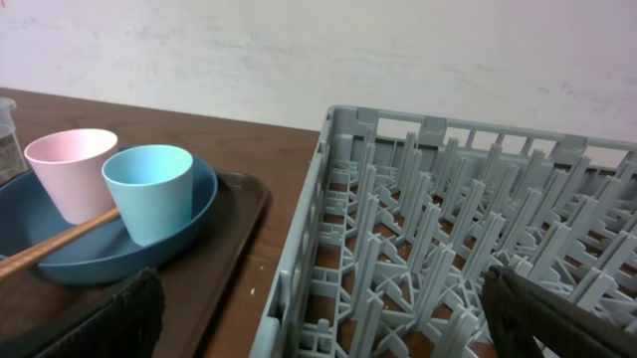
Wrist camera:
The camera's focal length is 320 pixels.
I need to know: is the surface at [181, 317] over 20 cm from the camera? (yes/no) Yes.
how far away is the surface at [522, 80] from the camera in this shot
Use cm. Looks like 52.7 cm.
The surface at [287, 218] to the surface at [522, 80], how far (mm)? Roughly 450 mm in a straight line.
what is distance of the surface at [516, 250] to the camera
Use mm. It's roughly 354 mm from the lens.
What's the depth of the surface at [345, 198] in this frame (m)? Estimated at 0.401 m.
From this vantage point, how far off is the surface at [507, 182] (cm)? Its depth is about 38.7 cm.
